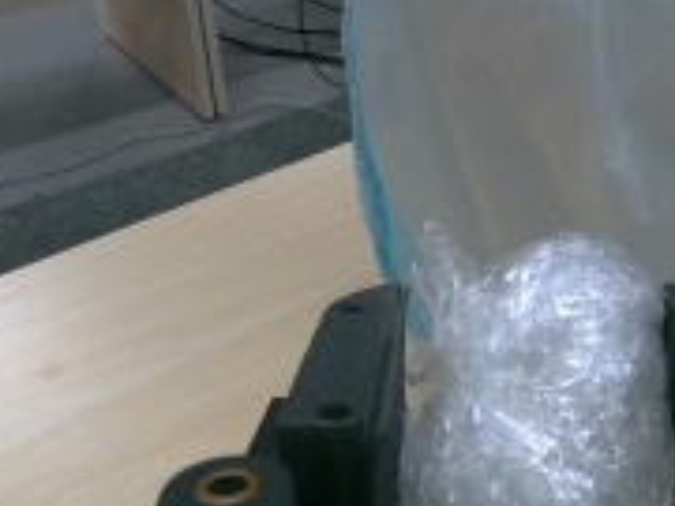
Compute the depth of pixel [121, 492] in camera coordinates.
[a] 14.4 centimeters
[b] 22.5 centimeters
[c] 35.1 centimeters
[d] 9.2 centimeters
[c]

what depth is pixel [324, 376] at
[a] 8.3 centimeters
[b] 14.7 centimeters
[a]

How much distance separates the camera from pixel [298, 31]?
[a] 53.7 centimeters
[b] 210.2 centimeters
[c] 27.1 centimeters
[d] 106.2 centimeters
[b]

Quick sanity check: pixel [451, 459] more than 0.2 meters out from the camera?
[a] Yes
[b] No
[b]

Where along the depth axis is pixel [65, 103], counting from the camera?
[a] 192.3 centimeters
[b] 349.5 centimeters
[a]

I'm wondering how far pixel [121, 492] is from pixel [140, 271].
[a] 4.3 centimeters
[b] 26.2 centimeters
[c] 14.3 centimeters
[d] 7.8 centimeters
[c]

